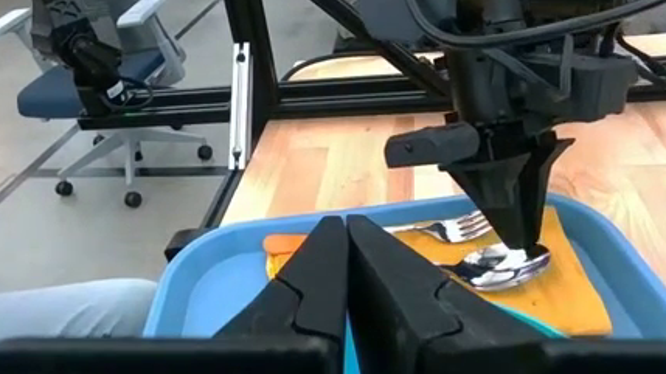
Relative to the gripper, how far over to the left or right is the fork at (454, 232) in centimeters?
Something like 11.9 cm right.
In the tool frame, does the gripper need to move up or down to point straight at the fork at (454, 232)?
Move the gripper down.
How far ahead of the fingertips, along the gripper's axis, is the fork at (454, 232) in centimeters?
26.0 cm or so.
